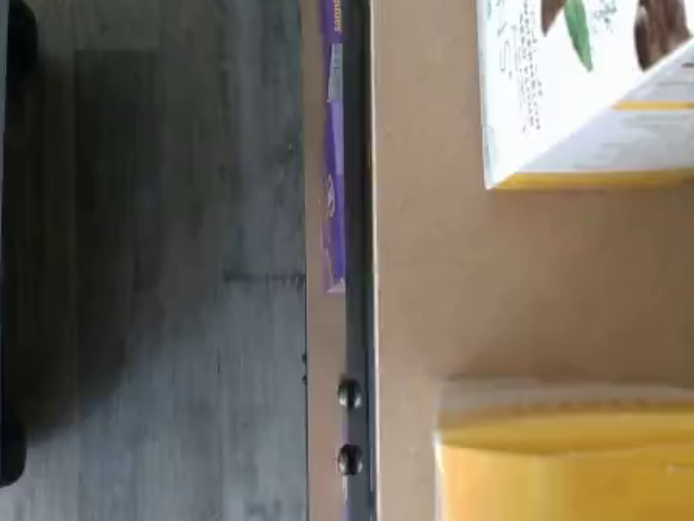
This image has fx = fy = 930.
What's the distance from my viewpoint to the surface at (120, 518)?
94.1 centimetres
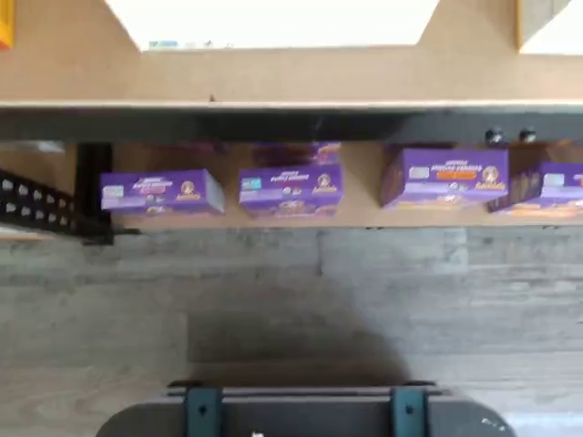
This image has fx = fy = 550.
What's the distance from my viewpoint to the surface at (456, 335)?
98.8 centimetres
